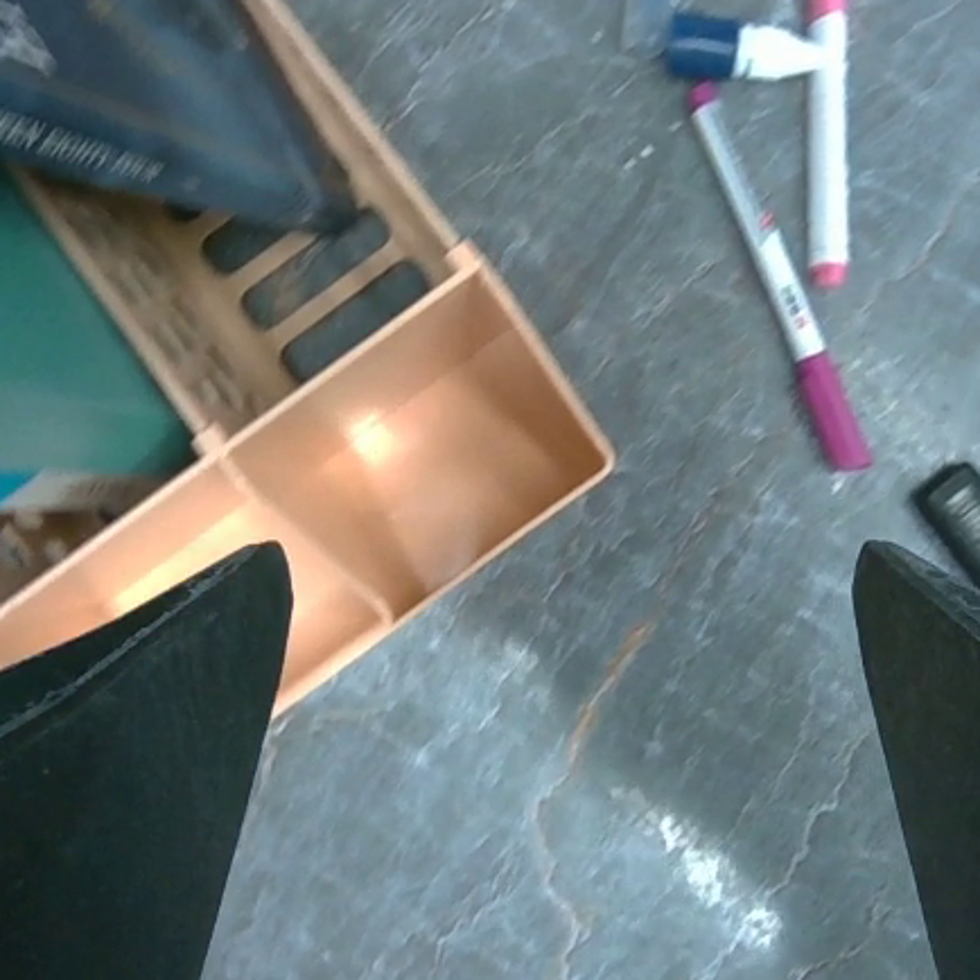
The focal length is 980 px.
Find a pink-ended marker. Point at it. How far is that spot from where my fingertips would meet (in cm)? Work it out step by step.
Where the fingertips would meet: pixel (569, 563), depth ≈ 14.9 cm
Pink-ended marker: pixel (823, 391), depth ≈ 32.6 cm
Forward = object depth − fingertip depth = 32.6 − 14.9 = 17.7 cm
Right of the fingertips ≈ 8.2 cm
Down from the fingertips ≈ -3.5 cm
Straight-line distance = √(forward² + right² + down²) = √(17.7² + 8.2² + (-3.5)²) = 19.8 cm
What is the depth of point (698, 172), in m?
0.340
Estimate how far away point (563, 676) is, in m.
0.331
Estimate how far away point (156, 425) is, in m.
0.251
